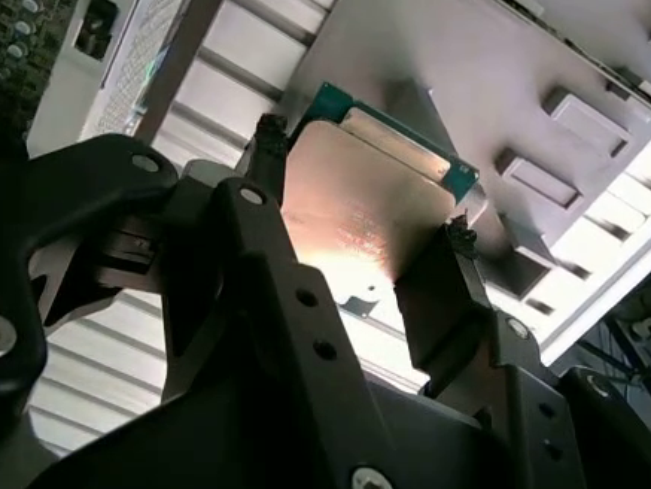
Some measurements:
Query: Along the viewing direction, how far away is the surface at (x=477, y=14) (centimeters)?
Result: 34.2
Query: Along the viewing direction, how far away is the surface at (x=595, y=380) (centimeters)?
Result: 11.2
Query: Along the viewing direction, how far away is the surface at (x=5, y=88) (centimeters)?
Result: 34.4
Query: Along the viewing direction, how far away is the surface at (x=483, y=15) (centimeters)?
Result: 34.3
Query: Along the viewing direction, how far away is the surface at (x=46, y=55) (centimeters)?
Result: 33.7
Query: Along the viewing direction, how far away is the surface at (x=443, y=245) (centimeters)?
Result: 14.5
